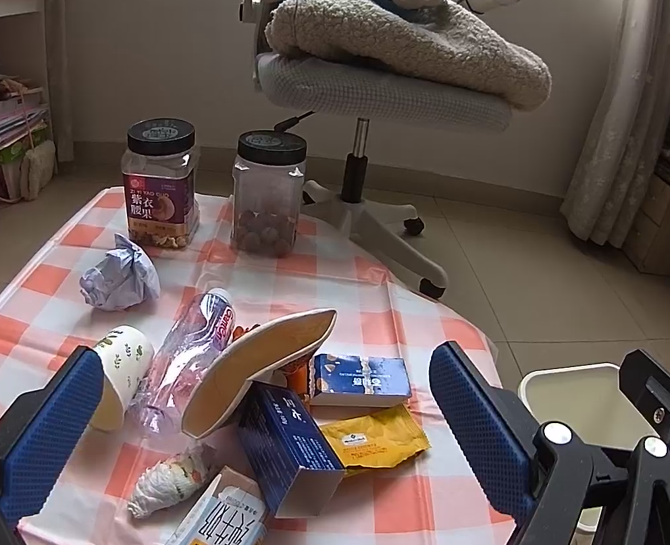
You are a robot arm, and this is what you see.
**Question:** Compare the spot at 141,505 with the spot at 517,18: which one is closer to the camera?
**Answer:** The spot at 141,505

**Question:** Compare the spot at 183,62 with the spot at 384,178: which one is closer to the camera?
**Answer:** The spot at 183,62

**Question:** Compare the spot at 297,271 with the spot at 108,2: which one is closer to the camera?
**Answer:** The spot at 297,271

**Question:** Find the depth of the spot at 494,327.
**Answer:** About 93.0 centimeters

**Question:** In the actual world, the spot at 494,327 is how far from the spot at 108,2?
**Answer:** About 152.3 centimeters

**Question:** Let me check the distance from the spot at 384,178 to the spot at 183,62.
**Answer:** About 82.0 centimeters

